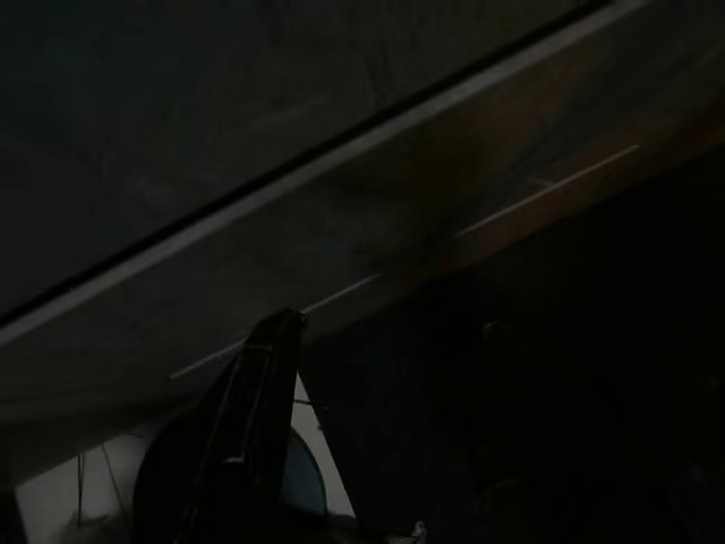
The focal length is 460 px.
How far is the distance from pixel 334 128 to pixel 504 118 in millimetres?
92

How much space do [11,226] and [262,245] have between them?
0.339ft

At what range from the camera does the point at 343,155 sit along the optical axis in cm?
16.9

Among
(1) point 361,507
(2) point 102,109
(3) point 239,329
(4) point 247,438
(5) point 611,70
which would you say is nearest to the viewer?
(4) point 247,438

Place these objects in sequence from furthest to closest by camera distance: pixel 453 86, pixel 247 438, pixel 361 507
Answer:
pixel 361 507 > pixel 453 86 > pixel 247 438

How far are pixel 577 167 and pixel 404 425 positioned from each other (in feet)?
1.59

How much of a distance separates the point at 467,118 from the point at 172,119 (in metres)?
0.12

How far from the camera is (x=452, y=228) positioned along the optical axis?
38.1 centimetres

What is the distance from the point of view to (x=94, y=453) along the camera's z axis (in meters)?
0.78

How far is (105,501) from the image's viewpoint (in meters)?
0.76

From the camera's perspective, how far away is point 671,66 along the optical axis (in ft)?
0.77

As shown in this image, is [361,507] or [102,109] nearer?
[102,109]

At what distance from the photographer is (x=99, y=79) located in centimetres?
9.2

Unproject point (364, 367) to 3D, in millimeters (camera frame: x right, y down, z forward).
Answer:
(-2, 161, 727)

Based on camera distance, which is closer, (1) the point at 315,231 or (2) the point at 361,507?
(1) the point at 315,231

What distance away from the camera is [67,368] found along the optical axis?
264 mm

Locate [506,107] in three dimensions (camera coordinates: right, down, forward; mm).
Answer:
(59, -67, 191)

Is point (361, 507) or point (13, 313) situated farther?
point (361, 507)

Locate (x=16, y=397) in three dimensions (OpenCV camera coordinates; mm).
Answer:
(-212, 80, 275)

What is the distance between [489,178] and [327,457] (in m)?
0.59

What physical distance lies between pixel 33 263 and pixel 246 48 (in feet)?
0.35

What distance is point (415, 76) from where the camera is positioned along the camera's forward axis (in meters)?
0.14

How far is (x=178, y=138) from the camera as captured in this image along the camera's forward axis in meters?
0.12
